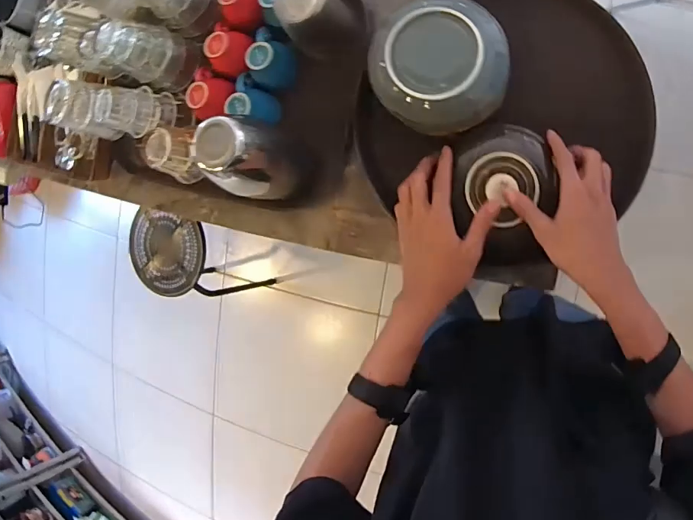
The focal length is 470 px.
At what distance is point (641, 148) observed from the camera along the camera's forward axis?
1.379 ft

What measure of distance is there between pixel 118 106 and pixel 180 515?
7.058 ft

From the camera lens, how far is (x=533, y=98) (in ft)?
1.507

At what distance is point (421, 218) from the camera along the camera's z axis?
46.9 centimetres

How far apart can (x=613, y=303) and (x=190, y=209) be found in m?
0.541

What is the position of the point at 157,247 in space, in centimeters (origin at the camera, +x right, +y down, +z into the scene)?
(-55.0, -2.2, 128.6)

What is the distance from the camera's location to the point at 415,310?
454 millimetres

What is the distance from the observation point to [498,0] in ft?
1.547

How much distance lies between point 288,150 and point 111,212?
5.703 ft

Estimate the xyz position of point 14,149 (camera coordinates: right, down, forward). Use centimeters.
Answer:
(-69.7, -19.2, 77.4)

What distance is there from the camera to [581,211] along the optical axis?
0.404 meters

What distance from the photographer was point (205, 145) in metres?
0.403

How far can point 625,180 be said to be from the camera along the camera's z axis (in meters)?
0.429

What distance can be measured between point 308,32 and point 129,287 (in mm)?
1778

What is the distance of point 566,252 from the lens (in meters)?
0.409

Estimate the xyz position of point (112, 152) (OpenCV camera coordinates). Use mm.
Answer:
(-386, -160, 685)
